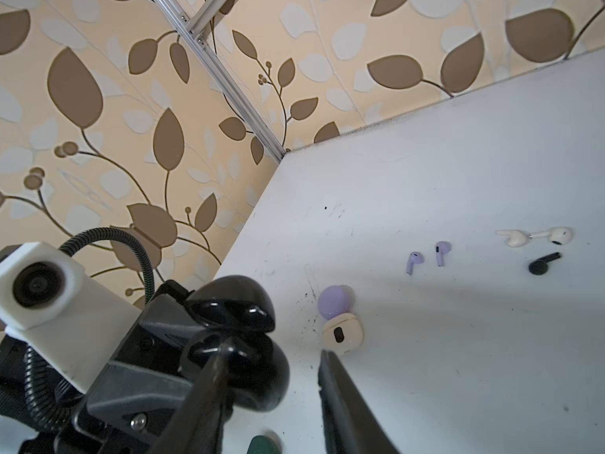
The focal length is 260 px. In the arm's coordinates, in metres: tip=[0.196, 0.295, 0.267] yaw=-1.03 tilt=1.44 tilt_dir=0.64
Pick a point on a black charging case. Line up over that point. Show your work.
Black charging case: at (253, 379)
Spot straight below the gripper: (287, 379)
Offset right in the picture ≈ -0.010 m
Offset up in the picture ≈ 0.000 m
Picture right, in the arm's axes = (cos(yaw), sin(yaw)) = (cos(-1.03), sin(-1.03)) = (0.515, -0.857)
Picture up, in the arm's axes = (-sin(yaw), cos(yaw)) = (0.857, 0.515)
Move = offset right × picture right + offset up × picture up = -0.010 × (0.515, -0.857) + 0.000 × (0.857, 0.515) = (-0.005, 0.009) m
Target = tip + move = (0.196, 0.295) + (-0.005, 0.009) = (0.191, 0.304) m
Distance to move = √((-0.005)² + 0.009²) = 0.010 m
Lined up already (within 0.02 m)? 0.010 < 0.02, so yes
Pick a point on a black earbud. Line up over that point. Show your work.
Black earbud: at (541, 264)
Spot straight below the gripper: (287, 379)
Offset right in the picture ≈ 0.164 m
Offset up in the picture ≈ 0.145 m
Picture right, in the arm's axes = (cos(yaw), sin(yaw)) = (cos(-1.03), sin(-1.03)) = (0.515, -0.857)
Picture up, in the arm's axes = (-sin(yaw), cos(yaw)) = (0.857, 0.515)
Move = offset right × picture right + offset up × picture up = 0.164 × (0.515, -0.857) + 0.145 × (0.857, 0.515) = (0.209, -0.066) m
Target = tip + move = (0.196, 0.295) + (0.209, -0.066) = (0.405, 0.229) m
Distance to move = √(0.209² + (-0.066)²) = 0.219 m
Lined up already (within 0.02 m)? 0.219 ≥ 0.02, so no
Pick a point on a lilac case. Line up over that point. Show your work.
Lilac case: at (335, 302)
Spot straight below the gripper: (287, 379)
Offset right in the picture ≈ -0.060 m, ignoring height (the point only appears right of the landing spot because of the viewpoint)
Offset up in the picture ≈ 0.196 m
Picture right, in the arm's axes = (cos(yaw), sin(yaw)) = (cos(-1.03), sin(-1.03)) = (0.515, -0.857)
Picture up, in the arm's axes = (-sin(yaw), cos(yaw)) = (0.857, 0.515)
Move = offset right × picture right + offset up × picture up = -0.060 × (0.515, -0.857) + 0.196 × (0.857, 0.515) = (0.137, 0.152) m
Target = tip + move = (0.196, 0.295) + (0.137, 0.152) = (0.333, 0.447) m
Distance to move = √(0.137² + 0.152²) = 0.205 m
Lined up already (within 0.02 m)? 0.205 ≥ 0.02, so no
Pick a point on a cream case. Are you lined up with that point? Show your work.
Cream case: at (343, 335)
Spot straight below the gripper: (287, 379)
Offset right in the picture ≈ -0.058 m, ignoring height (the point only appears right of the landing spot because of the viewpoint)
Offset up in the picture ≈ 0.147 m
Picture right, in the arm's axes = (cos(yaw), sin(yaw)) = (cos(-1.03), sin(-1.03)) = (0.515, -0.857)
Picture up, in the arm's axes = (-sin(yaw), cos(yaw)) = (0.857, 0.515)
Move = offset right × picture right + offset up × picture up = -0.058 × (0.515, -0.857) + 0.147 × (0.857, 0.515) = (0.096, 0.125) m
Target = tip + move = (0.196, 0.295) + (0.096, 0.125) = (0.292, 0.420) m
Distance to move = √(0.096² + 0.125²) = 0.158 m
Lined up (within 0.02 m)? 0.158 ≥ 0.02, so no
